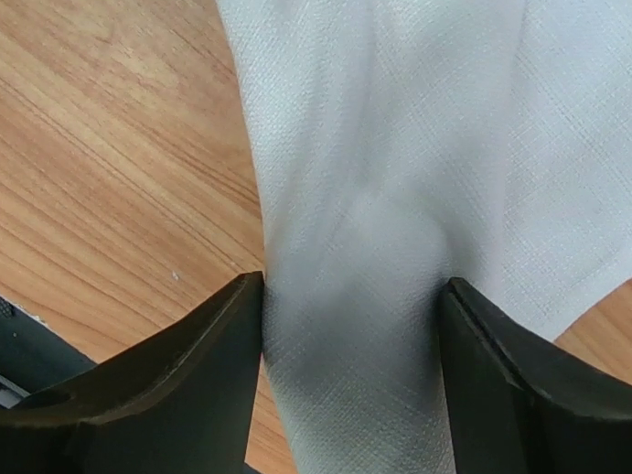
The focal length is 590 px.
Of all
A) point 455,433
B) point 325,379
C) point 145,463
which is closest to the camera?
point 145,463

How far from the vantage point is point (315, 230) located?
14.5cm

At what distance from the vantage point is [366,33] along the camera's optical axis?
0.14 meters

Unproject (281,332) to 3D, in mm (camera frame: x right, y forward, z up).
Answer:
(-8, 149, -24)

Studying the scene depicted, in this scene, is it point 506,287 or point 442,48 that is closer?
point 442,48

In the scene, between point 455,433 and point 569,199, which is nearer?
point 455,433

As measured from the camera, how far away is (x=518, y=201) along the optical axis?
153 mm

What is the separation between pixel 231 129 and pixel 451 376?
0.273 feet

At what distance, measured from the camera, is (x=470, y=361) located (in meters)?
0.10

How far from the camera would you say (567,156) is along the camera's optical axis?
0.495 ft

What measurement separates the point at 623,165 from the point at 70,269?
0.508ft

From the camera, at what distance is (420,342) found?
14.8cm

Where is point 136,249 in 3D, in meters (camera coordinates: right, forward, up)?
(-0.050, 0.168, -0.003)

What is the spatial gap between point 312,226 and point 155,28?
0.06 meters

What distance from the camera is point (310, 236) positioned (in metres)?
0.14

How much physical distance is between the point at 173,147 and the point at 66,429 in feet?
0.38

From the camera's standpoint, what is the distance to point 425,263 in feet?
0.48

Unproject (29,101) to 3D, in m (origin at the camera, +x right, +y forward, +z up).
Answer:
(-0.074, 0.155, 0.035)

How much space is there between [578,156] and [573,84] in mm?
19

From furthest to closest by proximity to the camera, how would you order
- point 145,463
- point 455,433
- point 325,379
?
1. point 325,379
2. point 455,433
3. point 145,463

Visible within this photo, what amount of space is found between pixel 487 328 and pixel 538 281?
0.215 feet

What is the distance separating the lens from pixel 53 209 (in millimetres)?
165
